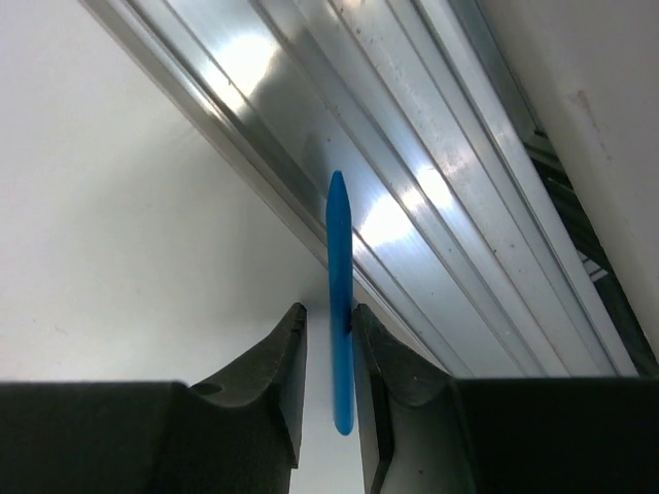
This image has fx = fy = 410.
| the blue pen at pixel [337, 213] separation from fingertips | 3.8 centimeters |
